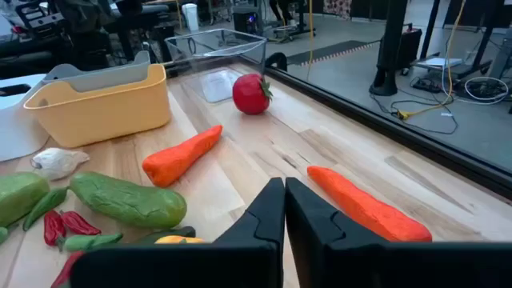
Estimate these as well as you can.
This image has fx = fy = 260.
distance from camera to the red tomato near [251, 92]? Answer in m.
Roughly 0.431 m.
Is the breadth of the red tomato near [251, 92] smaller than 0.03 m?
No
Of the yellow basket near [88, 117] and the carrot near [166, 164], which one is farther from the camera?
It's the yellow basket.
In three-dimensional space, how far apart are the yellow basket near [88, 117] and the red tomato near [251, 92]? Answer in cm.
Around 25.5 cm.
